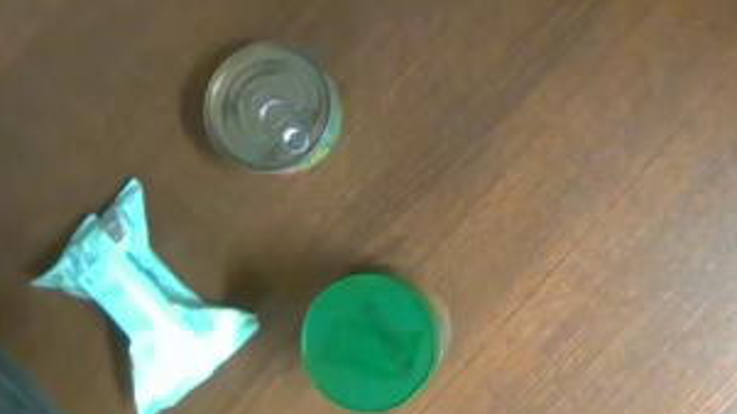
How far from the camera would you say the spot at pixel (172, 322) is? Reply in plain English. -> It's roughly 44.9 cm from the lens.
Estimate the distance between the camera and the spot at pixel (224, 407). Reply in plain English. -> Close to 48.3 cm.
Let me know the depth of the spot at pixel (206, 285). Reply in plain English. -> It's about 48.9 cm away.
